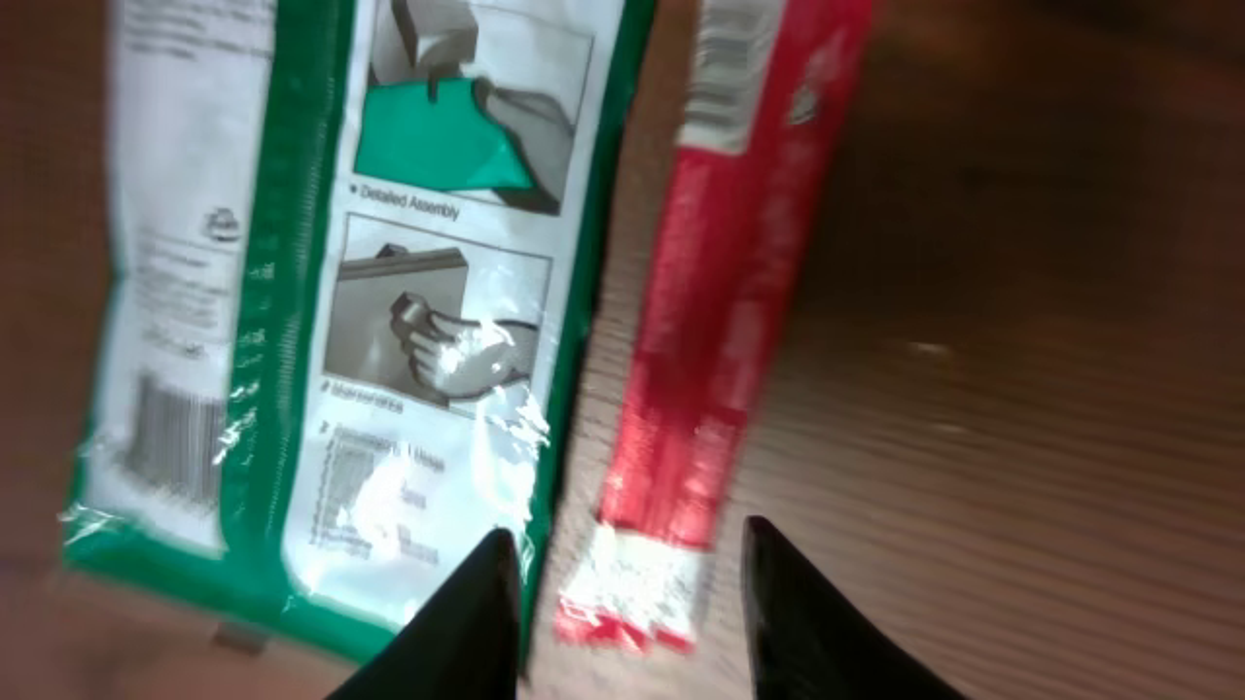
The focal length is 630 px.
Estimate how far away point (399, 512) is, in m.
0.151
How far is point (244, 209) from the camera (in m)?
0.148
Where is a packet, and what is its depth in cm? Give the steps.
Location: (775, 61)
Endpoints: (644, 303), (775, 334)
Size in pixels = √((775 − 644)² + (334 − 303)²) = 135 px
Physical size ≈ 2.9 cm
Distance from the camera = focal length × physical size ÷ size in pixels = 630 × 2.9 ÷ 135 = 13.5 cm
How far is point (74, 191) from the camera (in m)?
0.177
